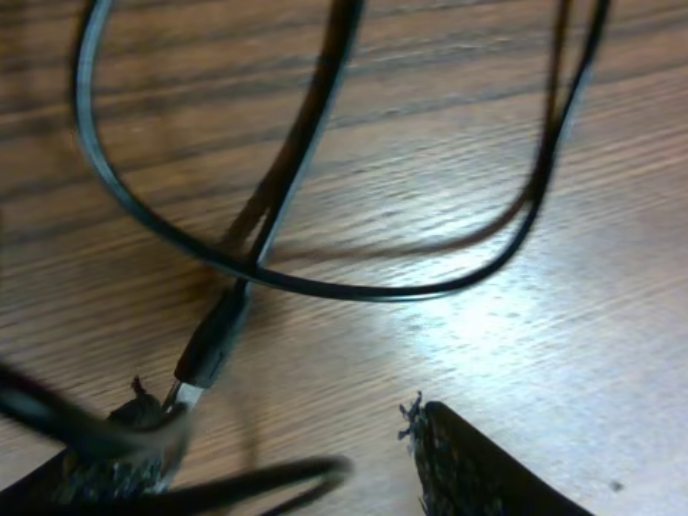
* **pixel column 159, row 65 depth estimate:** 3.4 in
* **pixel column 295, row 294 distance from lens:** 4.5 in
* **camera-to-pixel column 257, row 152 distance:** 3.9 in
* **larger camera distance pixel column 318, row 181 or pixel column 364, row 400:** pixel column 364, row 400
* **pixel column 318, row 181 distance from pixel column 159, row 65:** 1.6 in
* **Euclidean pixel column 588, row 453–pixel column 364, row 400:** 4.1 in
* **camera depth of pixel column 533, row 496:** 2.5 in
